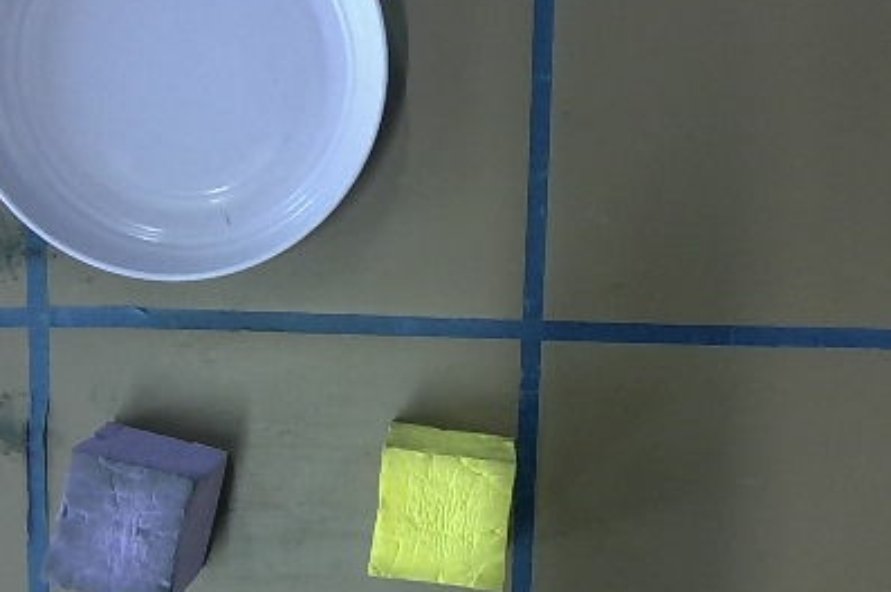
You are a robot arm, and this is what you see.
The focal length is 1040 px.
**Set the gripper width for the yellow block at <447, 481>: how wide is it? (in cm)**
5.7 cm

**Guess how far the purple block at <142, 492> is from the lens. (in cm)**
45.5 cm

